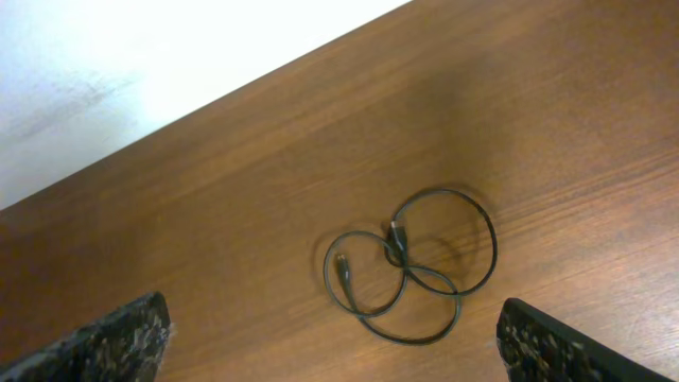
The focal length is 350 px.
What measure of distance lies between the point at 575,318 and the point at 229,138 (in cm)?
57.2

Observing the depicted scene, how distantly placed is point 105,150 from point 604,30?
856 millimetres

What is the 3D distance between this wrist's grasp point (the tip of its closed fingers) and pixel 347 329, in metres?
0.408

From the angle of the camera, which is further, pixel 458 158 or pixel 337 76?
pixel 337 76

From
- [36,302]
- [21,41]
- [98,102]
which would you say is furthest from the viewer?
[36,302]

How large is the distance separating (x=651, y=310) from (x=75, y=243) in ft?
2.877

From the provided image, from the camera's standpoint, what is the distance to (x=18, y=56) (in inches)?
17.12

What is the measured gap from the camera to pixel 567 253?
1.424 ft

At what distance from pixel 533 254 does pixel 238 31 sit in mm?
524

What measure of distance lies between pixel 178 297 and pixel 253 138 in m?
0.285

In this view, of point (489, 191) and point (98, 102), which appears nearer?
point (489, 191)

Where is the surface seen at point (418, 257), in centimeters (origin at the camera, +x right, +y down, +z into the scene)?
(10.8, 9.1, 47.6)

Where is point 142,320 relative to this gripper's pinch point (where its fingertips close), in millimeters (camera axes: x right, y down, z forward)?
(-46, -3, -14)

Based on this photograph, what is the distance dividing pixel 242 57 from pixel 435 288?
468mm

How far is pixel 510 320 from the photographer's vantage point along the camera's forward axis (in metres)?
0.091

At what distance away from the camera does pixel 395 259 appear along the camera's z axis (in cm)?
48.2

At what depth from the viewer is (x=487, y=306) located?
0.440m

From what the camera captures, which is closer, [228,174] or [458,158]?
[458,158]

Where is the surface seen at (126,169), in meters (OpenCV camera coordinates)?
(-0.400, -0.042, 0.640)

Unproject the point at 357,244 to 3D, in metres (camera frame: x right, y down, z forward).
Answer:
(0.024, 0.077, 0.501)

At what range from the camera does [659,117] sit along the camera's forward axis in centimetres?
45.0

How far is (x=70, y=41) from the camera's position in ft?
1.445

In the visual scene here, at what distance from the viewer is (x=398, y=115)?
54.0 centimetres

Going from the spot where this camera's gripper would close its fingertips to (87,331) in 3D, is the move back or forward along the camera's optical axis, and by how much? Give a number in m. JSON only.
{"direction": "back", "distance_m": 0.027}

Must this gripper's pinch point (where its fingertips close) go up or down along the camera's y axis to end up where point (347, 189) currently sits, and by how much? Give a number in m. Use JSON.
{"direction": "up", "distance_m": 0.037}

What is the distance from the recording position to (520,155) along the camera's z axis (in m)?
0.479

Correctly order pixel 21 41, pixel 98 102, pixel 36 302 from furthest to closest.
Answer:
1. pixel 36 302
2. pixel 98 102
3. pixel 21 41
